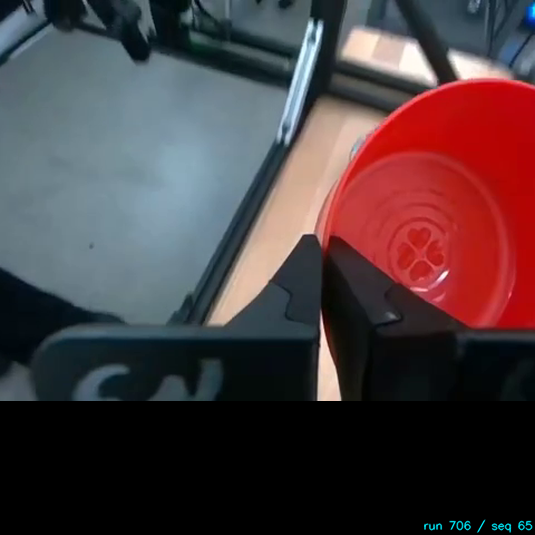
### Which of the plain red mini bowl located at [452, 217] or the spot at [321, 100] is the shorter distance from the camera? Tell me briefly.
the plain red mini bowl located at [452, 217]

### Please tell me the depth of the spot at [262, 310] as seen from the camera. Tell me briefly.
65 millimeters, roughly.

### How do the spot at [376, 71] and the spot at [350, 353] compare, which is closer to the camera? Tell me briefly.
Closer: the spot at [350, 353]

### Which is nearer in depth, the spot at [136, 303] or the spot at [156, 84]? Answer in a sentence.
That's the spot at [136, 303].

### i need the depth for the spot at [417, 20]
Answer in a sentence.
The camera is 405 millimeters from the spot at [417, 20].

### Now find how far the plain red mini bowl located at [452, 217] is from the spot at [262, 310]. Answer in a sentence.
The distance is about 118 millimeters.

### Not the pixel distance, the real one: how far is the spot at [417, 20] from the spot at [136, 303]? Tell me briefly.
approx 1180 millimeters

